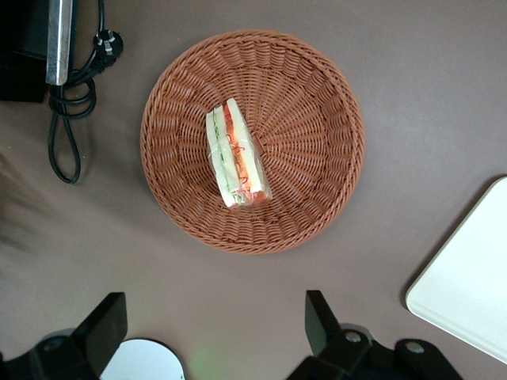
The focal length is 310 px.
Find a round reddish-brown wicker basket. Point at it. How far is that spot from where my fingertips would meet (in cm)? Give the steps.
Where the fingertips would meet: pixel (232, 292), depth ≈ 16.3 cm
Round reddish-brown wicker basket: pixel (318, 119), depth ≈ 42.7 cm
Ahead = object depth − fingertip depth = 42.7 − 16.3 = 26.4 cm
Right of the fingertips ≈ 9.9 cm
Down from the fingertips ≈ -15.6 cm
Straight-line distance = √(ahead² + right² + down²) = √(26.4² + 9.9² + (-15.6)²) = 32.2 cm
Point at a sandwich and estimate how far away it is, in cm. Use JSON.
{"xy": [238, 154], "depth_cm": 36.2}
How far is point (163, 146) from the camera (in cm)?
42.6
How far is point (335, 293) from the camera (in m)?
0.512
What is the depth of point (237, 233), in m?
0.450
